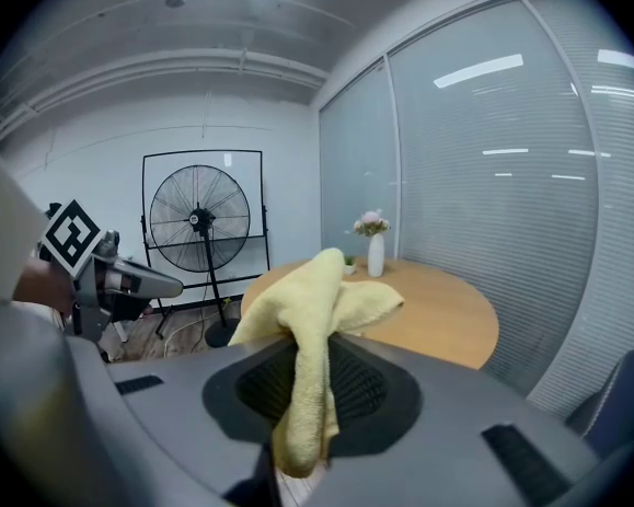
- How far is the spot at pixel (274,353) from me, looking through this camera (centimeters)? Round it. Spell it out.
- Eight centimetres.
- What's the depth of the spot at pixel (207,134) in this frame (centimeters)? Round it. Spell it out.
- One hundred forty-five centimetres.
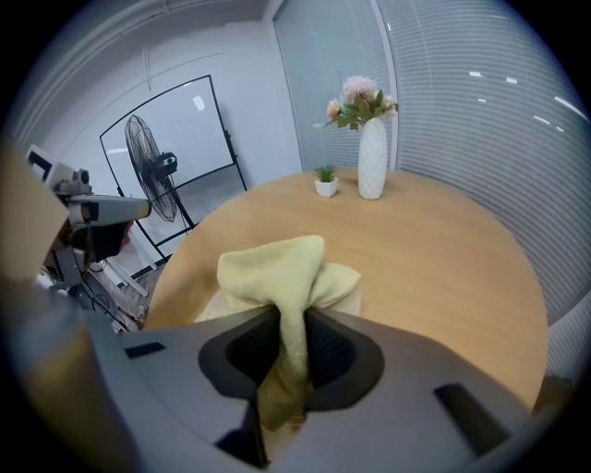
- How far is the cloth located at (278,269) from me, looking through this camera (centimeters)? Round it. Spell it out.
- Eleven centimetres.
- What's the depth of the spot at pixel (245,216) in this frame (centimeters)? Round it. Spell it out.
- Thirty-nine centimetres.
